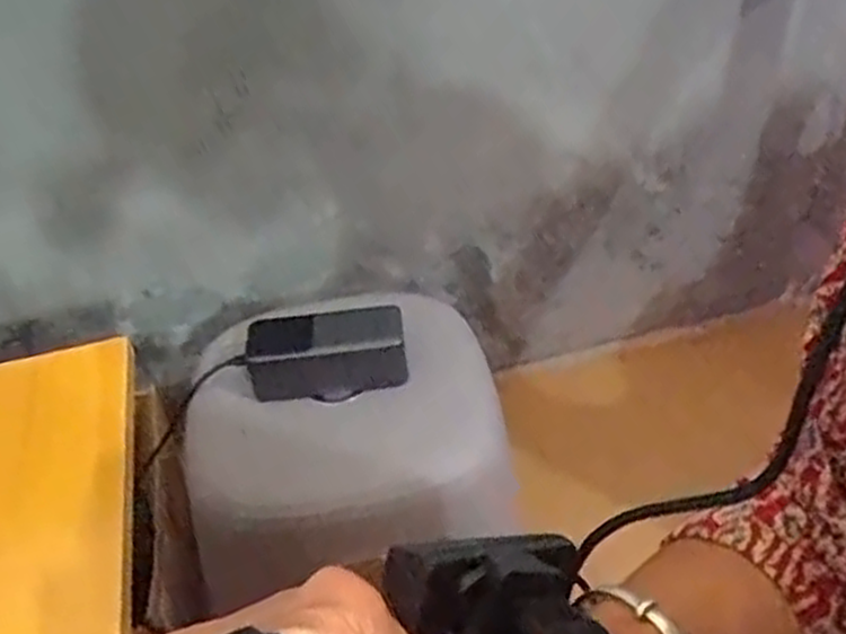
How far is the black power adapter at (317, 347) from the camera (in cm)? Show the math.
Edges: (246, 366), (405, 348)
Actual size ≈ 13.4 cm
Apparent size = sqrt((405 - 246)^2 + (366 - 348)^2) = 160 px
Focal length ≈ 880 px
Depth = focal length * actual size / apparent size = 880 * 13.4 / 160 = 73.7 cm
